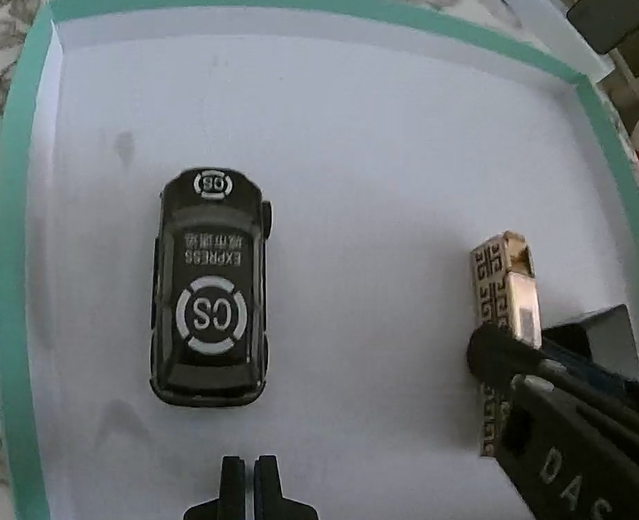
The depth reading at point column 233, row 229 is 4.4 inches.
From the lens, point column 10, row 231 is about 3.9 inches away.
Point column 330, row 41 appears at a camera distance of 7.3 inches.
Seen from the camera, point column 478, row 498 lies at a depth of 5.4 inches.
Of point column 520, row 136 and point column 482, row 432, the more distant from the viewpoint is point column 520, row 136.
